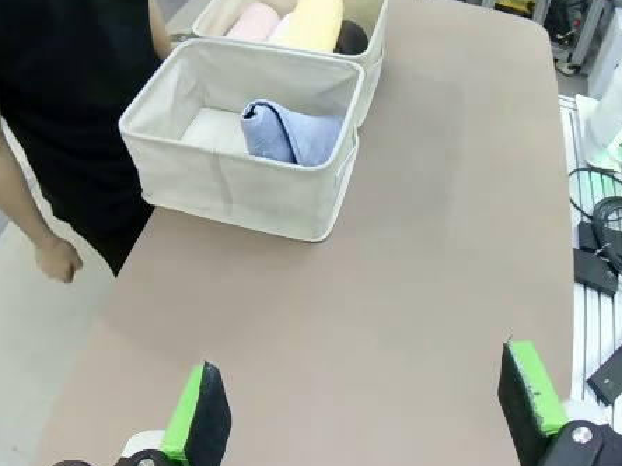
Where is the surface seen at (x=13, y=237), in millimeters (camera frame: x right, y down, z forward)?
(-1124, 21, 1693)

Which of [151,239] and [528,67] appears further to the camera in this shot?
[528,67]

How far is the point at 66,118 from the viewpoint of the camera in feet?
2.320

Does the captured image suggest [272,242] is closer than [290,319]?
No

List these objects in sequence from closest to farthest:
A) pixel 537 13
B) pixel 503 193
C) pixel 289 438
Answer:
pixel 289 438
pixel 503 193
pixel 537 13

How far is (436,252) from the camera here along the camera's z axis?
26.31 inches

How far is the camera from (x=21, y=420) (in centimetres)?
131.3

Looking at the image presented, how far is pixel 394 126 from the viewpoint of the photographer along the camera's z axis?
80.2 centimetres

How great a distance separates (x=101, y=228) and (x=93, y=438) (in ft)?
1.682

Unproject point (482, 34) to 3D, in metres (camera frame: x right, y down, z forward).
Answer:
(0.367, -0.422, 0.983)

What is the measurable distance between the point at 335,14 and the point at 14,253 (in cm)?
149.1

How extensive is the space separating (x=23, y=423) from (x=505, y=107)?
1.544 metres

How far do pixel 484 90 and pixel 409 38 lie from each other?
0.195m

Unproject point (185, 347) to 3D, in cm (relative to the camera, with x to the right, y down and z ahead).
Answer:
(-14.9, 13.7, 58.1)

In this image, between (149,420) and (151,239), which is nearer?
(149,420)

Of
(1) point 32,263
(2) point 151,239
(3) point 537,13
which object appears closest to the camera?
(2) point 151,239

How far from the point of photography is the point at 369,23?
0.852 m

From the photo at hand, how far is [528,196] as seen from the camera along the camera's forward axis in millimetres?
729

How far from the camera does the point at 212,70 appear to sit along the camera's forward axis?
75.4 cm

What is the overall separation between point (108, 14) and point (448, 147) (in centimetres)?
56.6

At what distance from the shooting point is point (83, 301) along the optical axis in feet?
5.108

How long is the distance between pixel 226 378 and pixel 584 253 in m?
0.661

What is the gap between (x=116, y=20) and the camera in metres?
0.689
